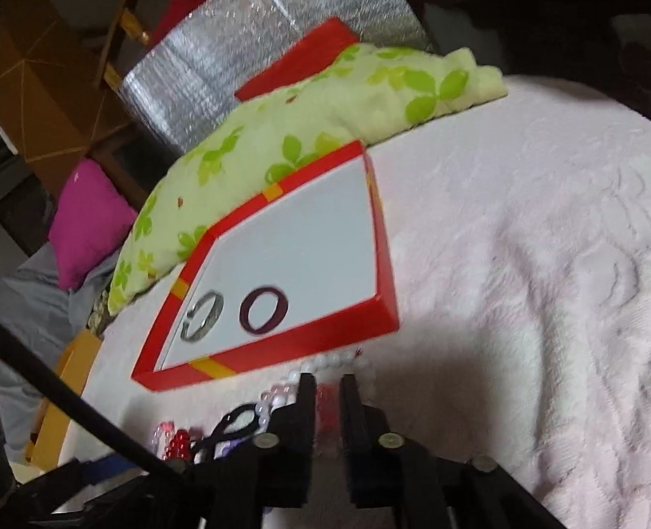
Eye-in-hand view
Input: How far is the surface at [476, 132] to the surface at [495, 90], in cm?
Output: Approximately 12.1 cm.
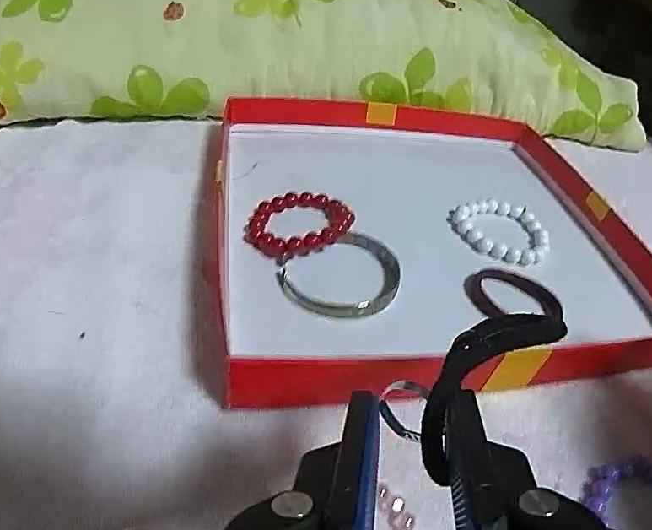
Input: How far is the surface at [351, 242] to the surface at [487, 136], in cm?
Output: Approximately 21.9 cm.
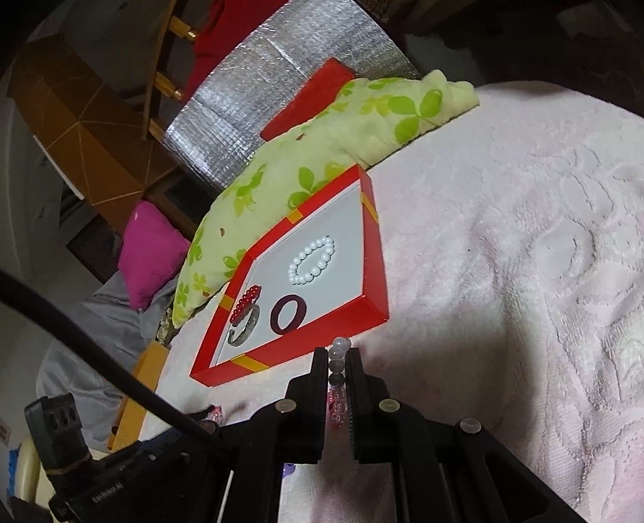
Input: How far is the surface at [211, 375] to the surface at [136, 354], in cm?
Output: Approximately 73.2 cm.
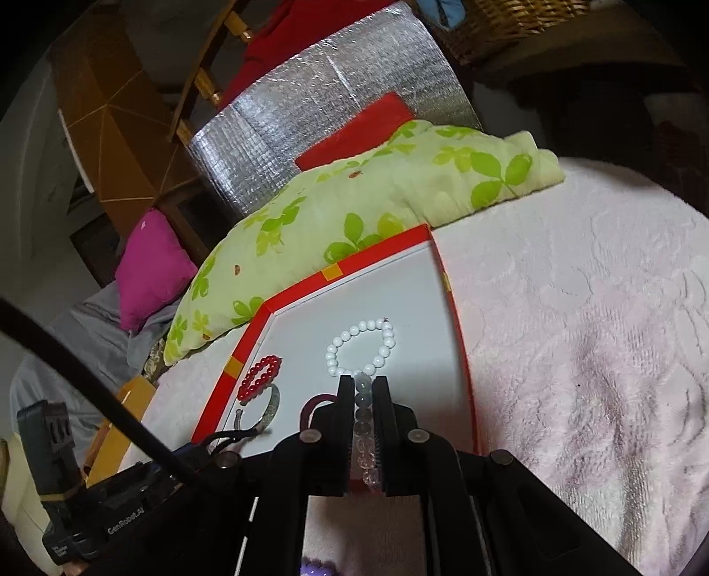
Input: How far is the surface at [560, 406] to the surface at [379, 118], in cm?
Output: Approximately 85.9 cm.
